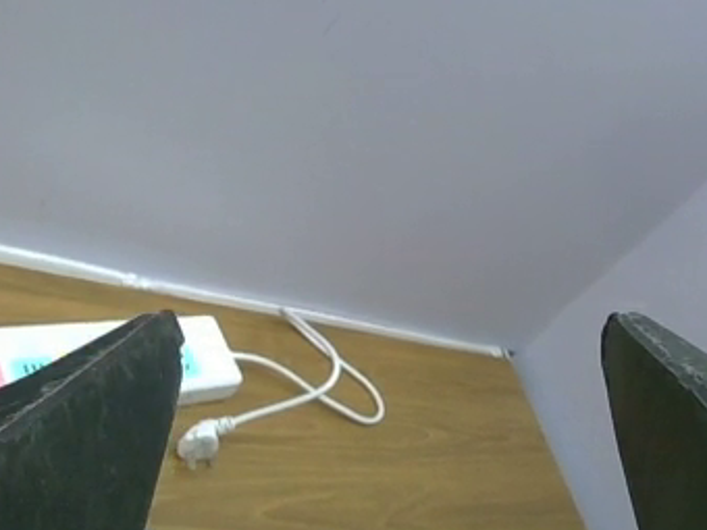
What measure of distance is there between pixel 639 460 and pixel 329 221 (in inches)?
28.48

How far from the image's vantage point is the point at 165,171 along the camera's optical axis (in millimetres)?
735

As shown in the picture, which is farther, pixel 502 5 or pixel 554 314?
pixel 554 314

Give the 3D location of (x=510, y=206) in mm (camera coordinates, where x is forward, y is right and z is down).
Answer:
(904, 177, -66)

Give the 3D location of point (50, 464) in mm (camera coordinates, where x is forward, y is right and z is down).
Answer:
(104, -37, 24)

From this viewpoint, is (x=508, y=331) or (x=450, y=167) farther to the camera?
(x=508, y=331)

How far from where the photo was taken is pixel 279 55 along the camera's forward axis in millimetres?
674

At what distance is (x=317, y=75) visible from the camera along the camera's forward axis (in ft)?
2.298

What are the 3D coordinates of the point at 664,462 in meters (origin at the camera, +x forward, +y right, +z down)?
(0.115, 0.045, 0.029)

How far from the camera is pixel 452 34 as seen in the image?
2.308 ft

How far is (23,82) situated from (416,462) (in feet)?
1.742

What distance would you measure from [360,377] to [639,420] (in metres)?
0.789

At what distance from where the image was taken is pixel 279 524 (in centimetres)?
72.2

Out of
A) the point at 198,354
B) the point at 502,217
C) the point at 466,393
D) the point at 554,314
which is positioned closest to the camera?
the point at 198,354

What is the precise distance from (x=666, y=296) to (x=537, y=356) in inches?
8.35

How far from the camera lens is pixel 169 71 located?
65.9cm

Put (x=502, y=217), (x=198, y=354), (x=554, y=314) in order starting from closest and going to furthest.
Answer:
(x=198, y=354) < (x=502, y=217) < (x=554, y=314)

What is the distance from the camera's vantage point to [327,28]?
0.667 metres

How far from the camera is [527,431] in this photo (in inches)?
40.52

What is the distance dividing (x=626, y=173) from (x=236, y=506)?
557 mm

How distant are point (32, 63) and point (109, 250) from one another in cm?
21.6

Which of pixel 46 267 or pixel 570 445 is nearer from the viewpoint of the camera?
pixel 46 267

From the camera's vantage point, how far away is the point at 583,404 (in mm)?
1046
